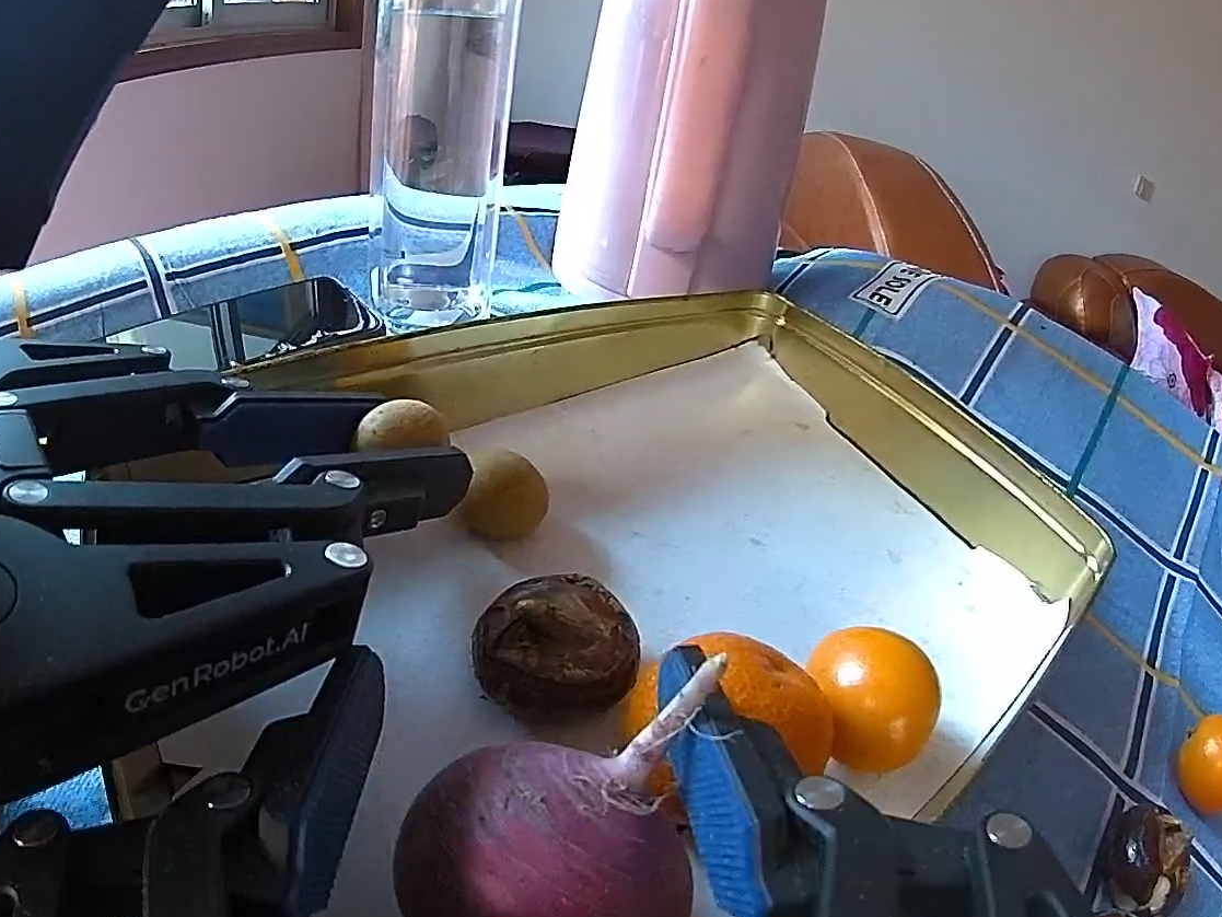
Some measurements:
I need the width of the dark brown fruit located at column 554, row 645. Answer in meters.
Roughly 0.039 m.
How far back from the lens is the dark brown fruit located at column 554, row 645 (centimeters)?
Roughly 15.1 cm.
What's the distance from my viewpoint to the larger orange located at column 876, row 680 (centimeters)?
Roughly 13.9 cm.
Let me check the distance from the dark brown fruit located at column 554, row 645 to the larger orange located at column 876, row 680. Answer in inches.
Roughly 3.1 in.
